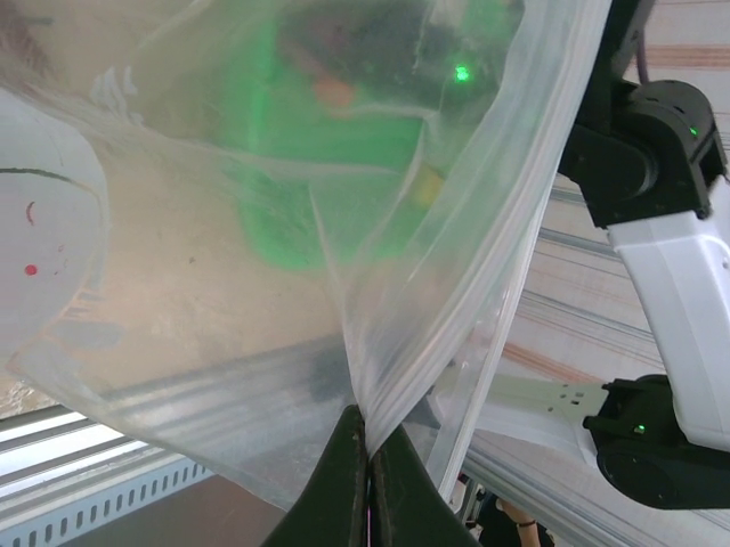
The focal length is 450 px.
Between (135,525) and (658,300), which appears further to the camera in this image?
(135,525)

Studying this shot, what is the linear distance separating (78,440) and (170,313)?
0.129m

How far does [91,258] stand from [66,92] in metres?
0.114

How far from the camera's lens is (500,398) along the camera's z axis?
0.493 m

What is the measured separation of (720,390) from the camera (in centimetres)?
29.9

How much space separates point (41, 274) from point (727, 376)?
0.470 metres

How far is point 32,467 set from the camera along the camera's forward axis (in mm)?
344

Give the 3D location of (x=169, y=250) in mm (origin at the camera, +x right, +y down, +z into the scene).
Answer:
(-154, -17, 357)

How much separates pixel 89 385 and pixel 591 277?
0.719 m

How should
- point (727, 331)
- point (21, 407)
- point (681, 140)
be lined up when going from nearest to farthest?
point (681, 140) < point (727, 331) < point (21, 407)

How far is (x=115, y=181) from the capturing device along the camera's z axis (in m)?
0.322

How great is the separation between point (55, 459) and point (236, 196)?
259mm

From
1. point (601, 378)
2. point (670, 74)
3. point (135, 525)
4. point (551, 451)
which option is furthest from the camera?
point (551, 451)

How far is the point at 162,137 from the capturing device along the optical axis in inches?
12.91

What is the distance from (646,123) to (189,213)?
1.037 ft

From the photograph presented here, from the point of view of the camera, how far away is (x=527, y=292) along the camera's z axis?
0.807 m

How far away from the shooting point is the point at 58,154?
0.958 feet

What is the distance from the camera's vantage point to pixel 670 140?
0.788 ft

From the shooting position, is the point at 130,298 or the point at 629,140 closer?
the point at 629,140

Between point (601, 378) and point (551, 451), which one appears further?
point (551, 451)

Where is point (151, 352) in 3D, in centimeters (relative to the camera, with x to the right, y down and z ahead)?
(-17.5, 6.9, 37.0)

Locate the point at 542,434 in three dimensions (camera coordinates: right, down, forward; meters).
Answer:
(0.188, 0.170, 0.456)

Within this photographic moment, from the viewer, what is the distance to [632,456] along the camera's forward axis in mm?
365
